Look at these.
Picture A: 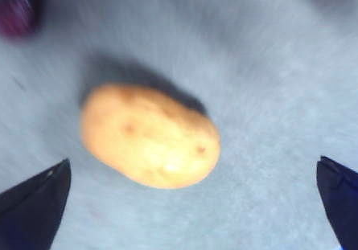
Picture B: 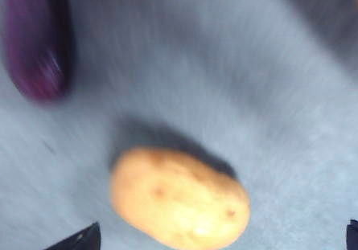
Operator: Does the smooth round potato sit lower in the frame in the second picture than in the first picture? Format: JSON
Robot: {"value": "yes"}
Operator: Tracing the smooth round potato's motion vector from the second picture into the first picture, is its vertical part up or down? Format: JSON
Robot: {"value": "up"}
